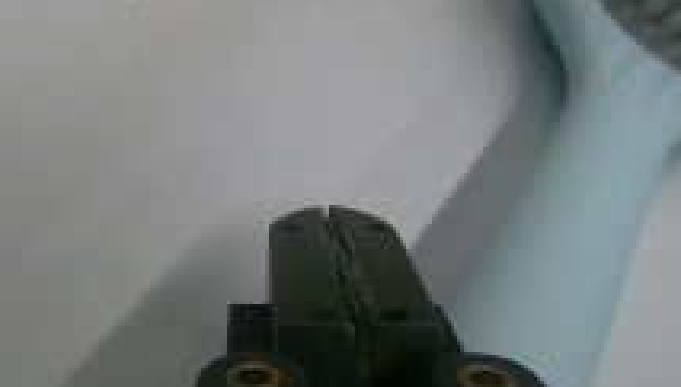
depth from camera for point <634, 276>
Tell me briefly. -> Around 14 centimeters.
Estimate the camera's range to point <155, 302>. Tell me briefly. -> It's about 12 centimeters away.
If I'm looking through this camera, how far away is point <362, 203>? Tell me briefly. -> Depth: 13 centimeters.
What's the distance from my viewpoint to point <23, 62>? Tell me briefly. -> Depth: 13 centimeters.
